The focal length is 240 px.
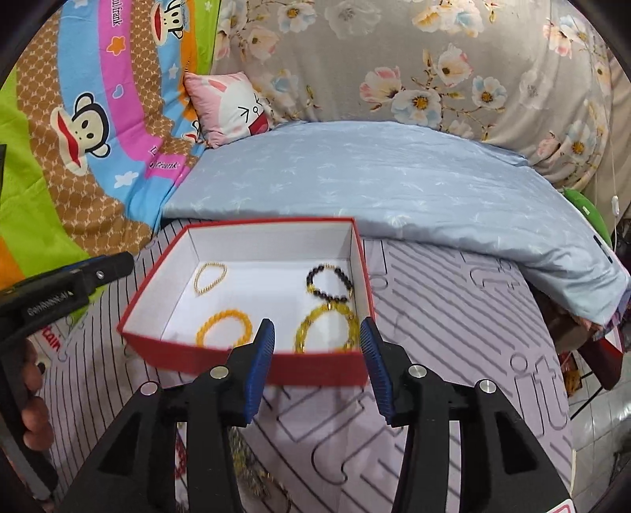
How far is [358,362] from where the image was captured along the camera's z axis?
163mm

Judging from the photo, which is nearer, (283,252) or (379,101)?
(283,252)

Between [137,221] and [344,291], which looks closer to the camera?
[344,291]

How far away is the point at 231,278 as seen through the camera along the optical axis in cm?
31.0

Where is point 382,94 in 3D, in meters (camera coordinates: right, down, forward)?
(0.278, -0.721, 0.821)

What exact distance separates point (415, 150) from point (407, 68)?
0.42 metres

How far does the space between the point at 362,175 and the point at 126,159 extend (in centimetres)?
58.3

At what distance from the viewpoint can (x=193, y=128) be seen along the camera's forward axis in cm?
68.2

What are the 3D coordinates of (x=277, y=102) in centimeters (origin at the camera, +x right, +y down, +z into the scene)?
(-18.2, -75.6, 94.1)

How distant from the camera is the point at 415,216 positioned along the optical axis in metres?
0.35

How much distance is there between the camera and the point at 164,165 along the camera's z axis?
515 mm

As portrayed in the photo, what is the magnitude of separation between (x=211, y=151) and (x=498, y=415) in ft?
3.03

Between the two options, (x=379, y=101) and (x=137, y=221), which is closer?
(x=137, y=221)

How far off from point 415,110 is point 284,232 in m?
0.94

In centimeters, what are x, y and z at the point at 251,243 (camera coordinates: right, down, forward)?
(-8.8, -3.0, 31.7)

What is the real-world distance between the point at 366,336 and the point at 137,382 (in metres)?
0.25

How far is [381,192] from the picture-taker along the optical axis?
0.42m

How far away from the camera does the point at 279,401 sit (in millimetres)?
188

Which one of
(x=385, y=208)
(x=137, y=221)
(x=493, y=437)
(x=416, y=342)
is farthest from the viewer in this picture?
(x=137, y=221)

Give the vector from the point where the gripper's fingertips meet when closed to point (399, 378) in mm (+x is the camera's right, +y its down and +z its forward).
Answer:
(28, 3, -54)

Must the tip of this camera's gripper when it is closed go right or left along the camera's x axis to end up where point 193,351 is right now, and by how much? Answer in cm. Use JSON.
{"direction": "left", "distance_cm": 9.5}

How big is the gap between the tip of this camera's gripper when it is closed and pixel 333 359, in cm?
4.2

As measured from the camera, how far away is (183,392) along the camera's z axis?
0.07m

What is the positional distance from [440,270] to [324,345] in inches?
7.61

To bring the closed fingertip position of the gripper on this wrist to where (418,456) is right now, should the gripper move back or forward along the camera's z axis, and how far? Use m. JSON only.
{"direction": "back", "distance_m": 0.087}

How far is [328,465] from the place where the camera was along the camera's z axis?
143 millimetres

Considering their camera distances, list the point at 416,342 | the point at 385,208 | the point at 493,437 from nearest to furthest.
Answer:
the point at 493,437 → the point at 416,342 → the point at 385,208
